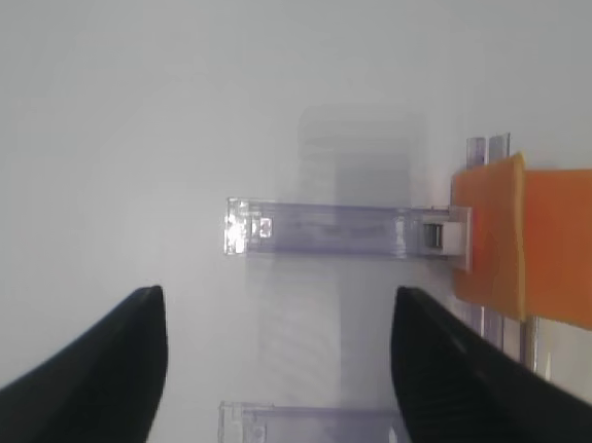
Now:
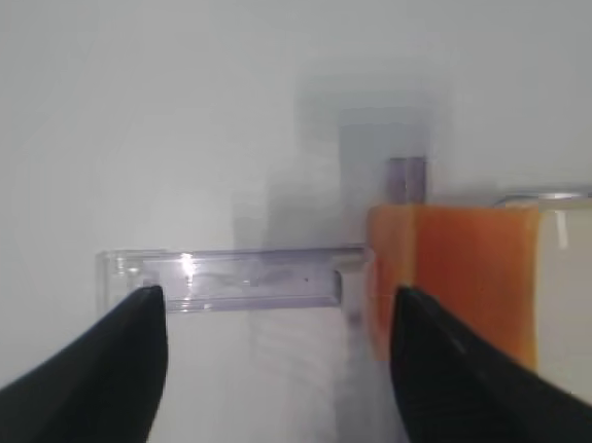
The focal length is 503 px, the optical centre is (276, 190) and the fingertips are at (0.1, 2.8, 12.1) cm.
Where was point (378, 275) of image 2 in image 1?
[473, 227]
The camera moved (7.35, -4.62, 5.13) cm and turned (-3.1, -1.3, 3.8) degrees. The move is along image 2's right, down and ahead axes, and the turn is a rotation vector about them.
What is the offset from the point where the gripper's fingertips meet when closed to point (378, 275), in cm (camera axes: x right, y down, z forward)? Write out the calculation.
In image 1: (473, 227)
Lens distortion: small
Corrected for the turn = (473, 227) rotated by (3.1, 1.3, -3.8) degrees = (487, 186)
Disparity in x = 487 - 378 = 109 px
Pixels from centre = 487 - 276 = 211 px
Depth = (focal length · move right - pixels from centre · move ahead) / disparity = (503 · 7.35 - 211 · 5.13) / 109 = (3697.05 - 1082.43) / 109 = 2614.62 / 109 = 24.0 cm
Right of the camera = (x - centre x) · depth / focal length = (378 - 276) · 24.0 / 503 = 4.9 cm
Down from the camera = (y - centre y) · depth / focal length = (275 - 190) · 24.0 / 503 = 4.1 cm
Offset = (right, down, depth) - fingertips = (4.9, 4.1, 24.0) - (0.1, 2.8, 12.1) = (4.8, 1.3, 11.9) cm
Between the fingers? no
